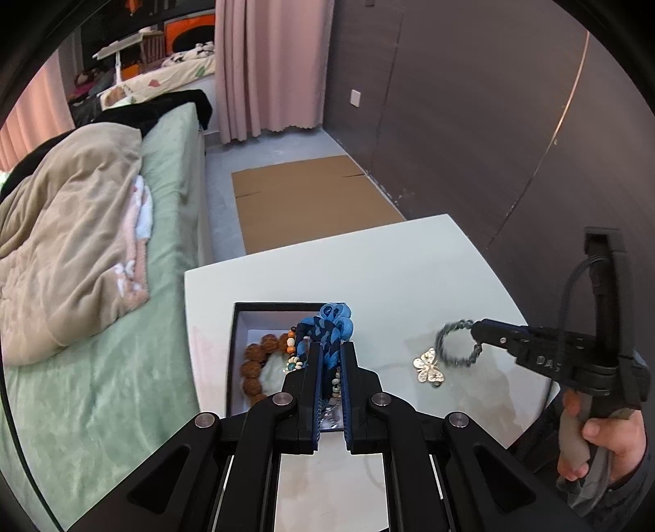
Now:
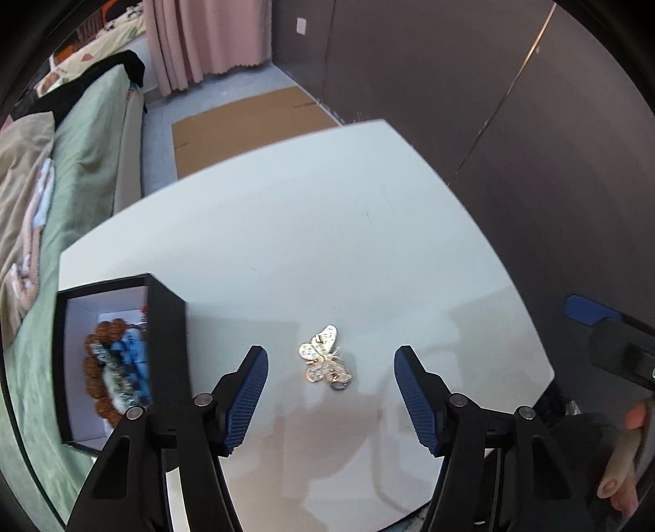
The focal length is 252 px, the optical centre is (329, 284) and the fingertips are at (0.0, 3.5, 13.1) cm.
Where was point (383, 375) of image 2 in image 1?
[464, 380]
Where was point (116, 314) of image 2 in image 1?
[266, 332]
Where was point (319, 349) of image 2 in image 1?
[426, 362]
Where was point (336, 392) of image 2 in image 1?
[435, 387]
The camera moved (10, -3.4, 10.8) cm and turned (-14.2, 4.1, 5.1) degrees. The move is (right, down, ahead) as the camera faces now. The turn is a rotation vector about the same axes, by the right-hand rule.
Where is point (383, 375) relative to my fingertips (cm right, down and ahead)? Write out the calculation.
Same point in image 1: (464, 380)
Lens distortion: too large to triangulate
Estimated depth ≈ 16.8 cm
Right of the camera ≈ 3.9 cm
Down from the camera ≈ 6.5 cm
Offset = (right, down, depth) − fingertips = (3.9, 6.5, 16.8) − (0.0, 3.5, 13.1) = (3.9, 3.0, 3.7) cm
Between the fingers? no
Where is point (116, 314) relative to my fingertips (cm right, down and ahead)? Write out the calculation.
Same point in image 1: (266, 332)
Lens distortion: too large to triangulate
Estimated depth ≈ 14.9 cm
Right of the camera ≈ -17.2 cm
Down from the camera ≈ 2.4 cm
Offset = (right, down, depth) − fingertips = (-17.2, 2.4, 14.9) − (0.0, 3.5, 13.1) = (-17.2, -1.1, 1.8) cm
Between the fingers? no
